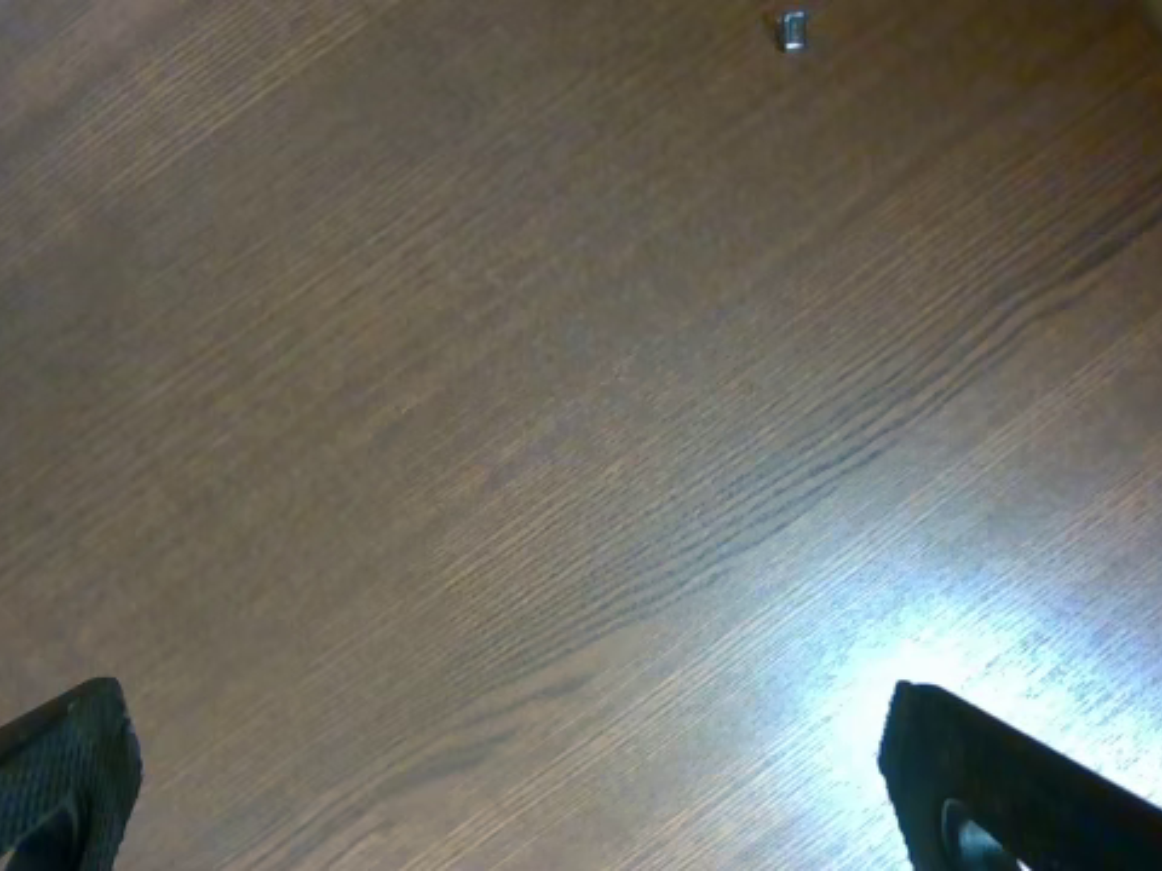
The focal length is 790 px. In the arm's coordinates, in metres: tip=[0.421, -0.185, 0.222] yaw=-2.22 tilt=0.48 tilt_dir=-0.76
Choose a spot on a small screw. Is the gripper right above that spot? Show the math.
Small screw: pixel (800, 37)
Where the gripper would land: (487, 544)
Error right in the picture ≈ 0.131 m
Error up in the picture ≈ 0.215 m
Picture right, in the arm's axes = (cos(yaw), sin(yaw)) = (cos(-2.22), sin(-2.22)) = (-0.605, -0.797)
Picture up, in the arm's axes = (-sin(yaw), cos(yaw)) = (0.797, -0.605)
Move = error right · picture right + error up · picture up = 0.131 · (-0.605, -0.797) + 0.215 · (0.797, -0.605) = (0.092, -0.234) m
Target = tip + move = (0.421, -0.185) + (0.092, -0.234) = (0.513, -0.419) m
Distance to move = √(0.092² + (-0.234)²) = 0.251 m
Lined up (within 0.02 m)? 0.251 ≥ 0.02, so no
